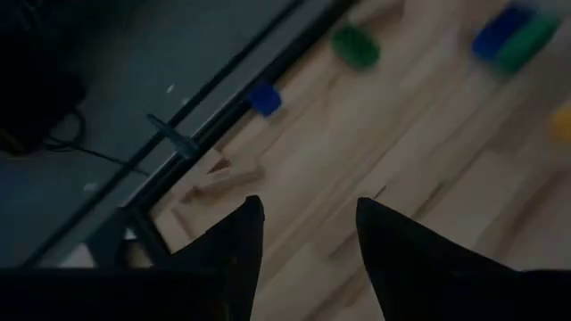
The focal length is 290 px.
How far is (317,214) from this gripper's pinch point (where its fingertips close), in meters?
0.203

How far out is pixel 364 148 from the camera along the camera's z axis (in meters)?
0.323

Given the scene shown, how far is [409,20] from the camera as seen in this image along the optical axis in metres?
0.377

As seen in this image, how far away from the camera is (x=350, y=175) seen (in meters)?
0.315

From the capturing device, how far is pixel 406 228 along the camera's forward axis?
0.079 meters

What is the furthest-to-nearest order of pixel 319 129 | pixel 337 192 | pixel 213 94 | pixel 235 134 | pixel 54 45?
pixel 54 45 > pixel 213 94 > pixel 235 134 > pixel 319 129 > pixel 337 192

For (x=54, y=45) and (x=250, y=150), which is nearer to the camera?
(x=250, y=150)

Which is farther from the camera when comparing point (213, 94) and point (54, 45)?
point (54, 45)

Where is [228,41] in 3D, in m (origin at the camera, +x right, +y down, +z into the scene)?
(-0.353, -0.731, 1.732)

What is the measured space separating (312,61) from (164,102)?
1497 millimetres

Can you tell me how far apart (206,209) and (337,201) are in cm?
15.7

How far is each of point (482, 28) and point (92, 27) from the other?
2.767 metres

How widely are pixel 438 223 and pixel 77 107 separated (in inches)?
89.71

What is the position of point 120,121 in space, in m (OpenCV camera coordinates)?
(-0.995, -0.246, 1.713)

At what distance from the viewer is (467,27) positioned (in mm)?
341

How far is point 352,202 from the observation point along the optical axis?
0.992 ft

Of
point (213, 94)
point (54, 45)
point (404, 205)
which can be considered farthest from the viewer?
point (54, 45)

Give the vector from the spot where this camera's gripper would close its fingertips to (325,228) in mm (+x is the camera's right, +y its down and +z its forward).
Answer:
(29, 49, 190)

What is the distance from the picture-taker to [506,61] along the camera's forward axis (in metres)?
0.297

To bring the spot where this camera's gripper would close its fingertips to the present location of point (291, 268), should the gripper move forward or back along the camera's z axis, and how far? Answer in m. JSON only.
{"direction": "forward", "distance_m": 0.183}

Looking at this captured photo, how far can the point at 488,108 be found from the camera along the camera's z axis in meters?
0.302

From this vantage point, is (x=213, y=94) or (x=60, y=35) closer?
(x=213, y=94)

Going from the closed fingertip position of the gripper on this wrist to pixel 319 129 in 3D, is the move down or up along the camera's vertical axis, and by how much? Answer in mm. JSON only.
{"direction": "up", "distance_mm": 59}

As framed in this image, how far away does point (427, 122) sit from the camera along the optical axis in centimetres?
31.4

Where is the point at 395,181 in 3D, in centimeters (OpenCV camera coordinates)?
(11.2, 1.9, 29.9)

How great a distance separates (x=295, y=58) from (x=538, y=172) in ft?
0.983

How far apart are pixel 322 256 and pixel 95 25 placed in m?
2.767
